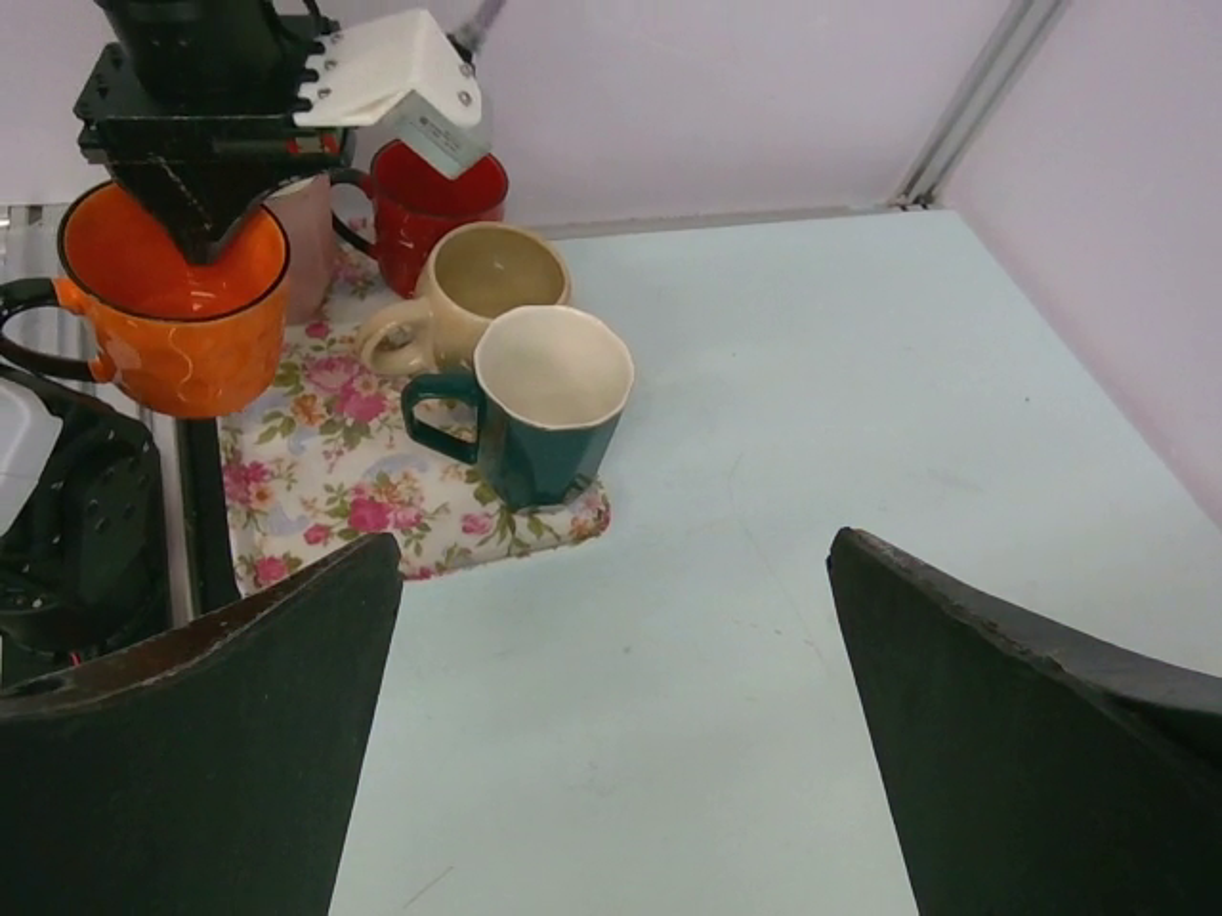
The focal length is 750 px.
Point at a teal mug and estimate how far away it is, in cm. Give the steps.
Position in the image: (548, 390)
Endpoints: (476, 466), (585, 314)
Size in pixels = √((585 − 476)² + (466 − 314)²) = 187 px
Actual size ≈ 10.5 cm
Depth = focal length × actual size / size in pixels = 750 × 10.5 / 187 = 42.1 cm
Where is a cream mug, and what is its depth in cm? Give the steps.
Position in the image: (489, 268)
Endpoints: (362, 362), (546, 243)
Size in pixels = √((546 − 362)² + (362 − 243)²) = 219 px
Actual size ≈ 13.5 cm
Depth = focal length × actual size / size in pixels = 750 × 13.5 / 219 = 46.2 cm
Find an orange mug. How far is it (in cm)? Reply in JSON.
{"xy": [188, 334], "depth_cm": 31.3}
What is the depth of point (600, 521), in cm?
46.0
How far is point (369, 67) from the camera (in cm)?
28.7
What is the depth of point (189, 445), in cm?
44.3
